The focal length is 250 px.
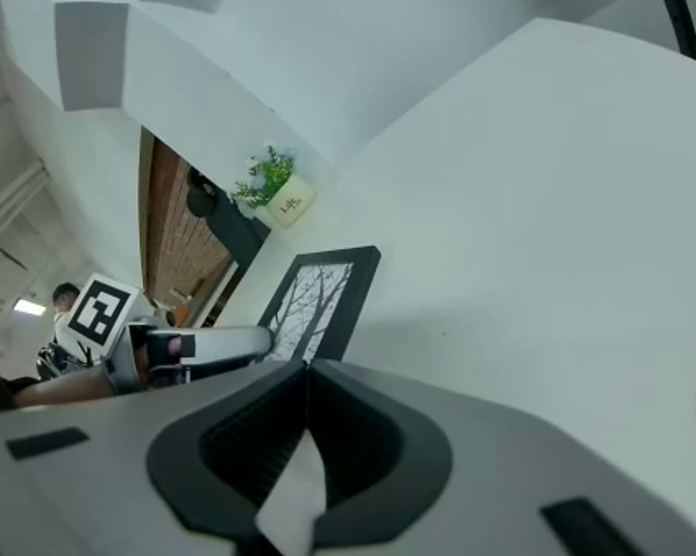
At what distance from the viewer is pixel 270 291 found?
414mm

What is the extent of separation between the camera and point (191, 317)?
4.147 ft

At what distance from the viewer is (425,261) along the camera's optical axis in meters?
0.183

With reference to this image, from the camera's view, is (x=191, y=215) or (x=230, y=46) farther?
(x=191, y=215)

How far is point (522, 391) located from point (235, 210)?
94.8 cm

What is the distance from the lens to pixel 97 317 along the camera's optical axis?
0.150m

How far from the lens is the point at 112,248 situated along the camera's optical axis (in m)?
2.117

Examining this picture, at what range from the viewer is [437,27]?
301 millimetres

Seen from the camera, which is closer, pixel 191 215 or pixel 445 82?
pixel 445 82

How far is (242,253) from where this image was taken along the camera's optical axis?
1061 mm

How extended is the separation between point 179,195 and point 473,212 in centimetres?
155.7

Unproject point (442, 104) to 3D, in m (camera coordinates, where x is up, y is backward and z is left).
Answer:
(0.266, -0.327, -0.156)

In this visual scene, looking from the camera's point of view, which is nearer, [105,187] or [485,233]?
[485,233]

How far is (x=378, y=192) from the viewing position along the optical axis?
31.8 centimetres

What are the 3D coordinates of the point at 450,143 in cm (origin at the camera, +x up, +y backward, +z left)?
(14.7, -24.8, -11.9)

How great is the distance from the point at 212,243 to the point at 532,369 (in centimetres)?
180.5

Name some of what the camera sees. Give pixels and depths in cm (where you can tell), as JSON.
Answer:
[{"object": "table", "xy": [576, 189]}, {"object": "pot", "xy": [276, 186], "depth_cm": 51.4}]

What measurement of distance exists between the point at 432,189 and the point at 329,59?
0.397 meters
